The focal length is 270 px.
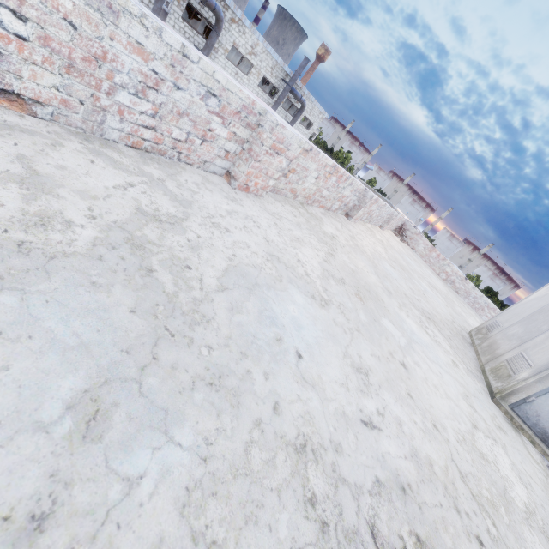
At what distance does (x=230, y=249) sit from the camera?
2.03 meters

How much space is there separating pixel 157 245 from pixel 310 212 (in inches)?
137

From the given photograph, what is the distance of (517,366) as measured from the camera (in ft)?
13.6

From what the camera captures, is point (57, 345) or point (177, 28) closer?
point (57, 345)

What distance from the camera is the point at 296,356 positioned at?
166 cm

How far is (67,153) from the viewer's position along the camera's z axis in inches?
61.7

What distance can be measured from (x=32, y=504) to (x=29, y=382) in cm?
30

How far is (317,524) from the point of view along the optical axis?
3.40 ft

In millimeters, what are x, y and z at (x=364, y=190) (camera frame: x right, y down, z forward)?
(2068, -1931, 6273)

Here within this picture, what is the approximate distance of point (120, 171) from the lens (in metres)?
1.79

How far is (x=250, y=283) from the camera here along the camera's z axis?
6.17 ft

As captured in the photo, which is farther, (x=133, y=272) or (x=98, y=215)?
(x=98, y=215)

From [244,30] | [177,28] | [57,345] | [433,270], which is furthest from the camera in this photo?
[244,30]

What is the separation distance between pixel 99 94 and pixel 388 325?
10.9ft

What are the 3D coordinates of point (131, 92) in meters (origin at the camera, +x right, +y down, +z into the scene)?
(-0.94, -1.20, 1.80)

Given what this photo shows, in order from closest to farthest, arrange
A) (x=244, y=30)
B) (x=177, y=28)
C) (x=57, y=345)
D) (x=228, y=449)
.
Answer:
(x=57, y=345) < (x=228, y=449) < (x=177, y=28) < (x=244, y=30)

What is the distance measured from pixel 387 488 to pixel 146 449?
4.09ft

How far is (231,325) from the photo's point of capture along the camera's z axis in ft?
4.83

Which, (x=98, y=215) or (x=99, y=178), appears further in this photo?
(x=99, y=178)

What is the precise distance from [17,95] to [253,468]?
2.18 meters

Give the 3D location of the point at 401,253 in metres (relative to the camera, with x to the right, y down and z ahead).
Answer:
(4.46, -0.74, 9.60)

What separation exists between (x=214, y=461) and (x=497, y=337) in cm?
657

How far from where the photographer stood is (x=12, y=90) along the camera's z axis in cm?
145
